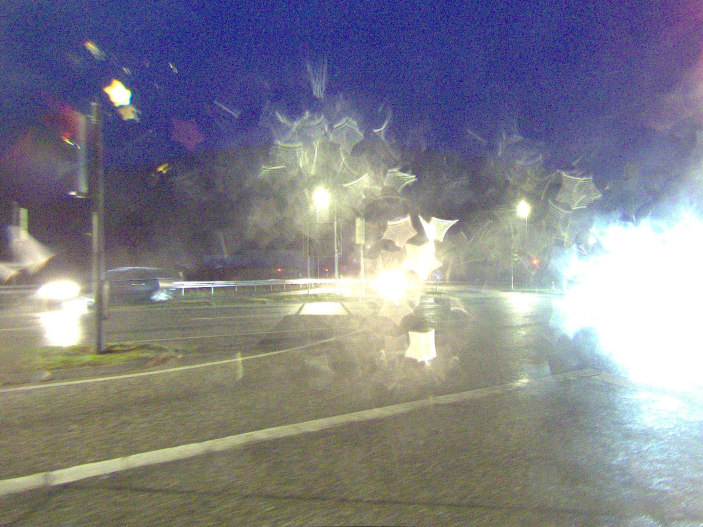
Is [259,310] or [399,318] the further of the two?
[259,310]

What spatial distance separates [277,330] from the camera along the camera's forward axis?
30.3 ft

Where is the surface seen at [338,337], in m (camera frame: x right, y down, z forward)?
(-0.23, 1.39, 8.40)

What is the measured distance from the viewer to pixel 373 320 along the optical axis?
11.1 m

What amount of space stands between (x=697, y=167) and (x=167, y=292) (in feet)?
72.3

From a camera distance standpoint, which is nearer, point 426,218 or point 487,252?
point 426,218

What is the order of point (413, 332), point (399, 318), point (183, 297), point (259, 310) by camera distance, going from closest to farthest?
point (413, 332) < point (399, 318) < point (259, 310) < point (183, 297)

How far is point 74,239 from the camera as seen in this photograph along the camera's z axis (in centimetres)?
2280

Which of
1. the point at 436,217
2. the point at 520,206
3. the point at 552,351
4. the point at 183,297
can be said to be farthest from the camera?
the point at 520,206

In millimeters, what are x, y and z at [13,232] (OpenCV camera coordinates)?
(-12522, -1084, 16506)

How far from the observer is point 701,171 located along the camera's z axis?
16900mm

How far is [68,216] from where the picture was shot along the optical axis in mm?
6427

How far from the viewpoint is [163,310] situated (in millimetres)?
12480

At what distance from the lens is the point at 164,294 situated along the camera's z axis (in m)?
17.5

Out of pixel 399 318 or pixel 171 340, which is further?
pixel 399 318

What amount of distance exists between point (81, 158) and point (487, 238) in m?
32.4

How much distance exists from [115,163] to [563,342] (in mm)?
8296

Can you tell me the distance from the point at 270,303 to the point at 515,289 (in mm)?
25375

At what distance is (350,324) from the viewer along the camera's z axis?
10.2 meters

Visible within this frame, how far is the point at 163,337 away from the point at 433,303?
19.2 meters

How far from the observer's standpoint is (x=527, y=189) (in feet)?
111

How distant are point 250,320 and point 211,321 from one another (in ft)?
2.90

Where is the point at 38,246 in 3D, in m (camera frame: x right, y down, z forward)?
(-15.74, -0.82, 22.32)
